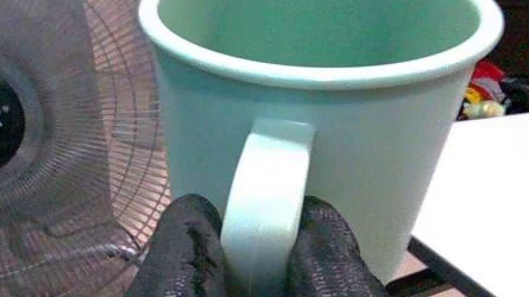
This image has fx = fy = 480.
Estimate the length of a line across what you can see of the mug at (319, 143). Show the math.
True size ≈ 6.8 cm
Edge pixels: (169, 172), (453, 119)
Size in pixels = √((453 - 169)² + (172 - 119)²) = 289 px
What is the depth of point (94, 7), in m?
0.400
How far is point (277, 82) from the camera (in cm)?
8.1
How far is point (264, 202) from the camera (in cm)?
7.6
